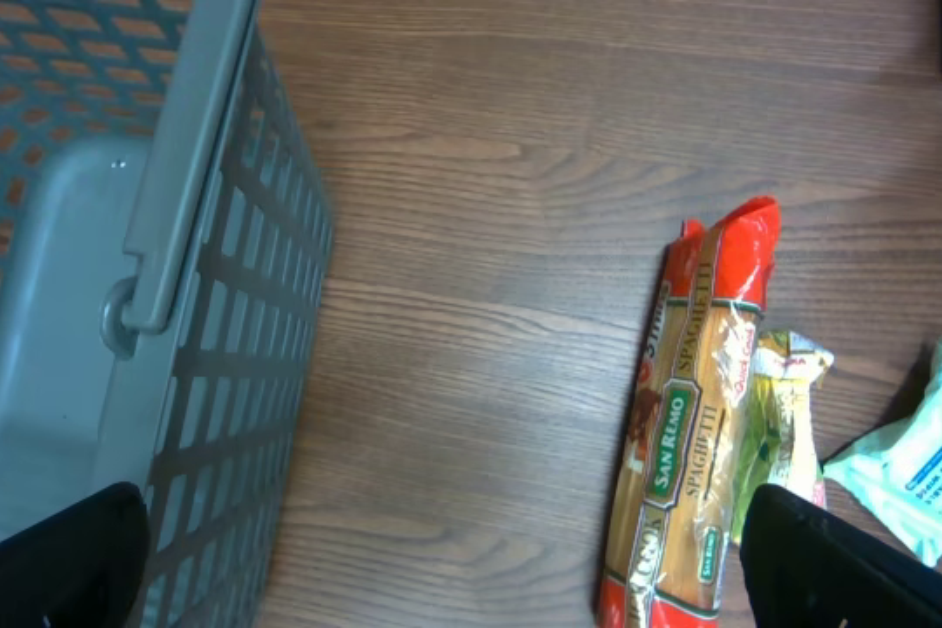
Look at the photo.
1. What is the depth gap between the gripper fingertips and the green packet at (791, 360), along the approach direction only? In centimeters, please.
approximately 22.7 cm
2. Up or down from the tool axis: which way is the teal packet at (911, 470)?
down
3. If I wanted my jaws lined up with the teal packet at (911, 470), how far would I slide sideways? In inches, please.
right by 11.7 in
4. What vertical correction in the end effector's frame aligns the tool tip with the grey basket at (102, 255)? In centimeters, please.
down by 8.0 cm
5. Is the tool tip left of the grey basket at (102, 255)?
no
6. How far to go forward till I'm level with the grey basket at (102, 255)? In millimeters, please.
approximately 346 mm
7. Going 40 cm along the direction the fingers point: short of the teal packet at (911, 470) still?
no
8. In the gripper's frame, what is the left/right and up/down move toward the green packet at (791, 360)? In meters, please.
right by 0.218 m / down by 0.104 m
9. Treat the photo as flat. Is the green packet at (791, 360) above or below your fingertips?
above
